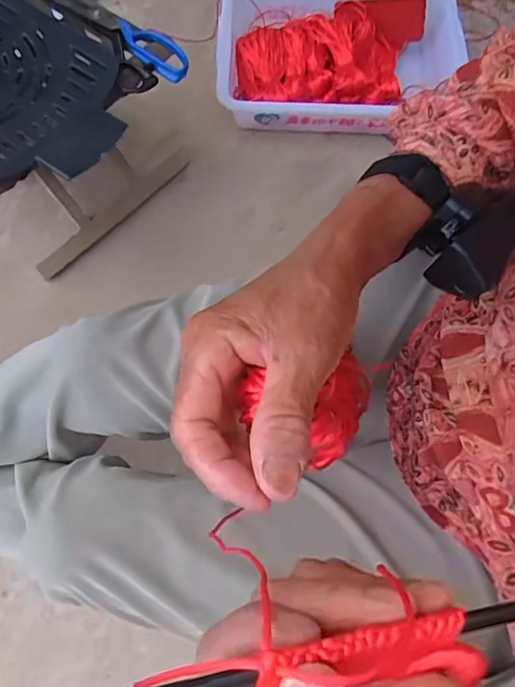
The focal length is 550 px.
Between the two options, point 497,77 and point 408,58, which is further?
point 408,58

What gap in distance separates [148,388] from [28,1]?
61.6cm

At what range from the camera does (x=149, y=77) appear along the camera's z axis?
0.635 metres

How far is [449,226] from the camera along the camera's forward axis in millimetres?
303

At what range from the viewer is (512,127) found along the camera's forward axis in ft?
1.086

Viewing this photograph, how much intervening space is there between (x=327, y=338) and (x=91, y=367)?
243mm

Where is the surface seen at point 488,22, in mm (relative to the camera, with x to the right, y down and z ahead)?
(453, -634, 1061)

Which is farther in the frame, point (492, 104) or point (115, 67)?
point (115, 67)

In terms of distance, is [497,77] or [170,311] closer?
[497,77]

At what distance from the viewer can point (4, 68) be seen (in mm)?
659

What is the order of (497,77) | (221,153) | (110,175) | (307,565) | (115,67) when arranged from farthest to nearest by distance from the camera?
(221,153)
(110,175)
(115,67)
(497,77)
(307,565)

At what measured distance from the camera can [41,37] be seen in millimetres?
663

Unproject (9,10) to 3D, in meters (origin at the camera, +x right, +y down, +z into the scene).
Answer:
(-0.336, -0.451, 0.675)

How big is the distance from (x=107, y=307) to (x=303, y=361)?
0.670 meters

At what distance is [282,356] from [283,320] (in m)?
0.016

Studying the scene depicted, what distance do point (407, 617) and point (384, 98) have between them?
0.943 metres

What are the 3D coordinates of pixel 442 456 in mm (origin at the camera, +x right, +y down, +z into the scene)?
(120, 72, 385)

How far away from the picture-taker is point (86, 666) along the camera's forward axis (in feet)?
2.300

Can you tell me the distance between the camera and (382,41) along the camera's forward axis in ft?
3.166

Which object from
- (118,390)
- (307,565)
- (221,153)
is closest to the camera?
(307,565)

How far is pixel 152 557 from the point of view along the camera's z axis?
37.8cm

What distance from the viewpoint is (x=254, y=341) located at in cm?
24.5

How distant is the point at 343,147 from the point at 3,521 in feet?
2.596
